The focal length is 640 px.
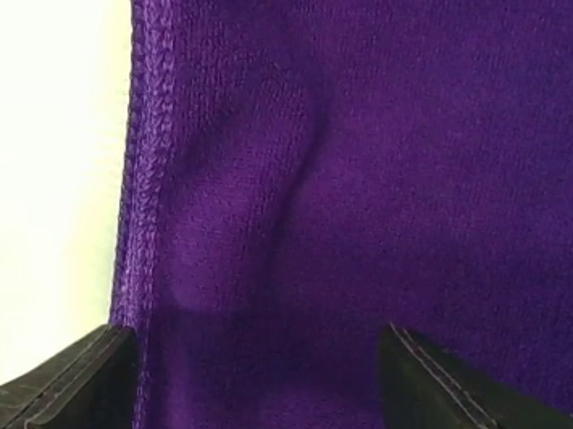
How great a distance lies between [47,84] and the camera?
0.671ft

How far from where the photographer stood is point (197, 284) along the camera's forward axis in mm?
157

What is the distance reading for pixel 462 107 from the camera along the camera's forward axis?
0.151 meters

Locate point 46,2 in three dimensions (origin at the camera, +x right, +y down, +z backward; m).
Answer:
(-0.077, -0.068, -0.203)

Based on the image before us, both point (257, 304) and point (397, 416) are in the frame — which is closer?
point (397, 416)

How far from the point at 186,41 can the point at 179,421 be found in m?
0.095

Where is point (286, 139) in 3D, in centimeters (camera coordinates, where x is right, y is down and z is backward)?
(0.0, -1.8, -15.2)

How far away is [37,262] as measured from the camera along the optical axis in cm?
21.0

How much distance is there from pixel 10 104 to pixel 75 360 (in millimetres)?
126

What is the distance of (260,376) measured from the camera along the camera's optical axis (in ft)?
0.542

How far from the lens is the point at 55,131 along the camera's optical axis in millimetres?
205

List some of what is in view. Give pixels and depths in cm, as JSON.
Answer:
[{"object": "folded purple towel", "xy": [438, 139], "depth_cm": 15.3}]

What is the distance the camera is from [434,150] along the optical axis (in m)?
0.153

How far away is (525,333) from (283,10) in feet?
0.313

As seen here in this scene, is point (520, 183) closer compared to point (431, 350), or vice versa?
point (431, 350)

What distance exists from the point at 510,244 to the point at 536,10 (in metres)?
0.052

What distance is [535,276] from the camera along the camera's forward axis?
0.151 meters
